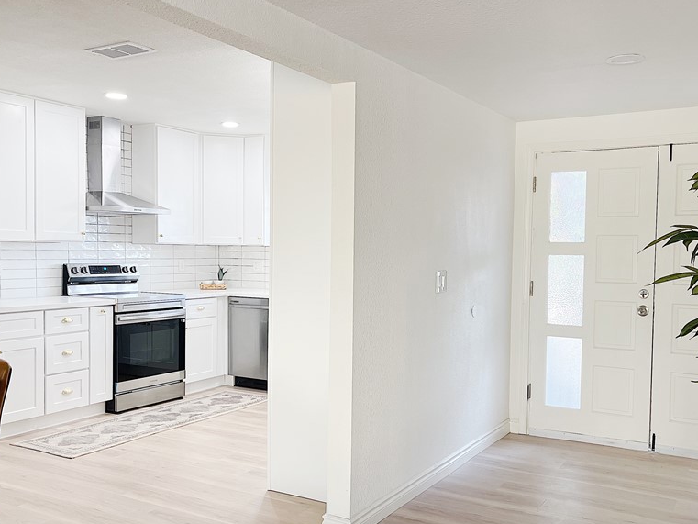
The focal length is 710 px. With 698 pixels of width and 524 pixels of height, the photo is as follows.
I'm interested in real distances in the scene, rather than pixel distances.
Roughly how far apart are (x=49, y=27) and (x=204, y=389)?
12.9 ft

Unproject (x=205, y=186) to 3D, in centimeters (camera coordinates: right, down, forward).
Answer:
(-139, -73, 689)

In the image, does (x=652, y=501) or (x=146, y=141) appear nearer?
(x=652, y=501)

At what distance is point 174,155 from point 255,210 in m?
0.95

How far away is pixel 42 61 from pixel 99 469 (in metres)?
2.47

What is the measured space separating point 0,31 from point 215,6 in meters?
1.73

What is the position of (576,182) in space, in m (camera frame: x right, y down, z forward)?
(1.66, -0.58, 5.16)

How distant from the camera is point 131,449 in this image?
4.75m

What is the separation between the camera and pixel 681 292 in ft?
15.9

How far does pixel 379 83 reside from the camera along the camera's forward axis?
354cm

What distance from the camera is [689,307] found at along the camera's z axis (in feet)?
15.8

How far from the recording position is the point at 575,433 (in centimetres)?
518

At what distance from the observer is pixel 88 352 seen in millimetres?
5453

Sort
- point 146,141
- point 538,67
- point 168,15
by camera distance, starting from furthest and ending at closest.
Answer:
point 146,141 → point 538,67 → point 168,15

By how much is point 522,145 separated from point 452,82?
1.48 meters

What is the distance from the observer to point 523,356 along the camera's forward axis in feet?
17.6

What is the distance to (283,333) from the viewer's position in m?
3.95

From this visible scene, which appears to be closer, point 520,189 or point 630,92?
point 630,92

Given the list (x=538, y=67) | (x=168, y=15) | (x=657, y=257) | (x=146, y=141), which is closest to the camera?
(x=168, y=15)

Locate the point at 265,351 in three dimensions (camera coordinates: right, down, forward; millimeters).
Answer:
(-772, 833, 6516)

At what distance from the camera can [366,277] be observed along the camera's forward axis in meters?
3.46

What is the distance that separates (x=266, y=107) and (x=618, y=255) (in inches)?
113

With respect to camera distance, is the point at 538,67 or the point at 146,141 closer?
the point at 538,67
